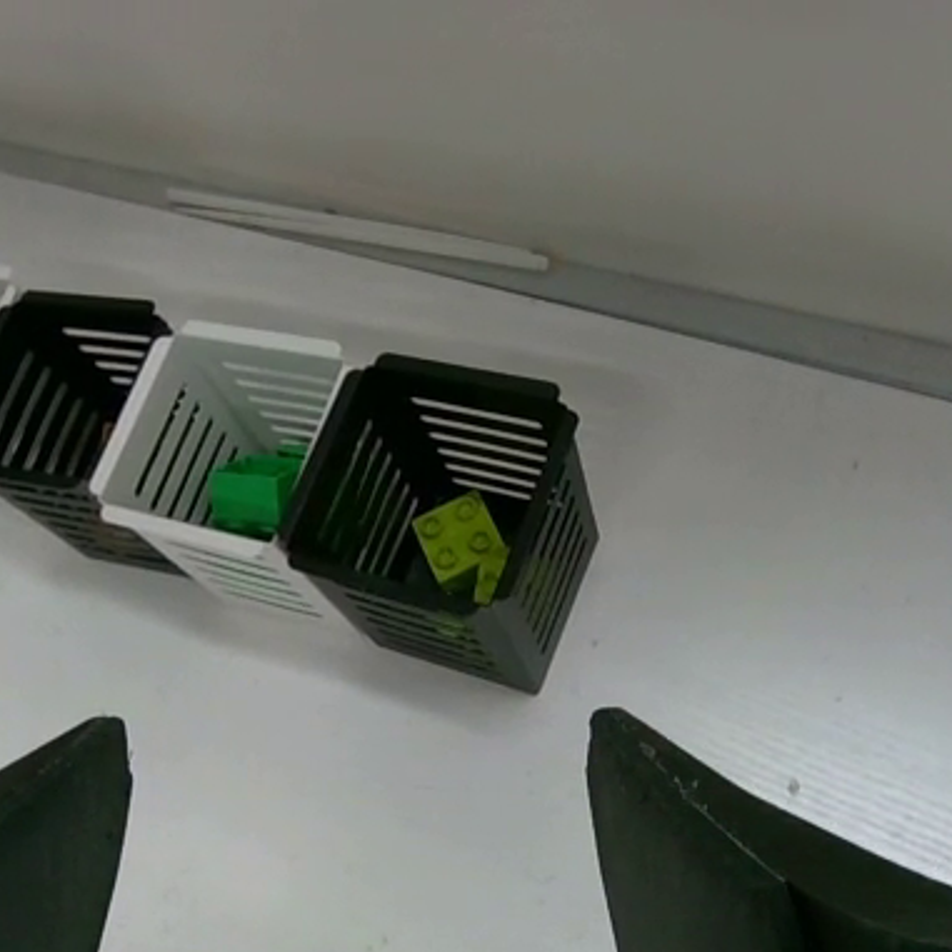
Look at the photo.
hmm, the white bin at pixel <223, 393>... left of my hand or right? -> Left.
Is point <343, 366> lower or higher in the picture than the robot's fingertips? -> Higher.
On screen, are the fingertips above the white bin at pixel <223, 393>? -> No.
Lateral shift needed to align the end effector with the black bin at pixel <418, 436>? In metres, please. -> Right by 0.016 meters.
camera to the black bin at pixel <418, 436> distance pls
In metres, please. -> Roughly 0.386 meters.
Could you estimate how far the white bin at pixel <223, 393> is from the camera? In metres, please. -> Roughly 0.416 meters.
